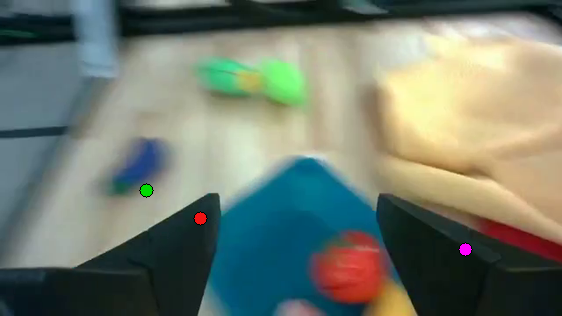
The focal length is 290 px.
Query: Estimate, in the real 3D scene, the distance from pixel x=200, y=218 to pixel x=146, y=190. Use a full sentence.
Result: The vector from pixel x=200, y=218 to pixel x=146, y=190 has a length of 24.9 cm.
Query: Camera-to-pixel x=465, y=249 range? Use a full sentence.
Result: Pixel x=465, y=249 sits 6.5 cm from the camera.
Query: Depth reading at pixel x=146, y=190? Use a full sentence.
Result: From the viewpoint of this photo, pixel x=146, y=190 is 30.3 cm away.
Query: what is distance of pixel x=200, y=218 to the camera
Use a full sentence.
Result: Along the camera's viewing axis, pixel x=200, y=218 is 8.4 cm out.
